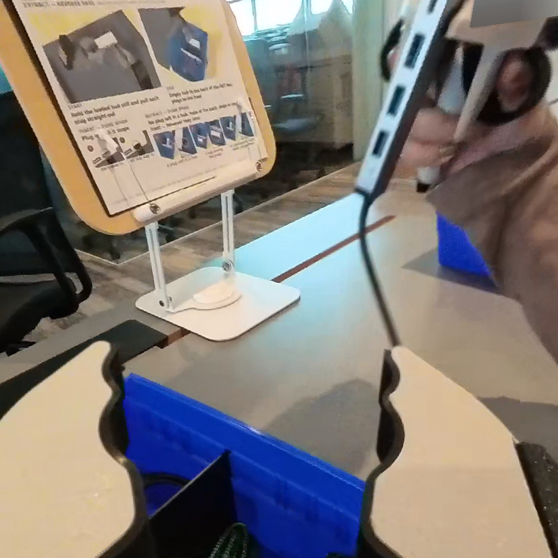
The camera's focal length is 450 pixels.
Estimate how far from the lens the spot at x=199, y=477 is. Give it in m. It's about 0.268 m away.
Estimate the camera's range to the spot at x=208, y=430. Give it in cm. Its depth is about 29.9 cm.
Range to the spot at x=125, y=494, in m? It's roughly 0.069 m from the lens.
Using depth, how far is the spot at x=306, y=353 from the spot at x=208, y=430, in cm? Around 24.6 cm.
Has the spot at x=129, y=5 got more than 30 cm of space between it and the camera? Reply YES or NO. YES
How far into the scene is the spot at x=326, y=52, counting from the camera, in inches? Approximately 174.5 in.
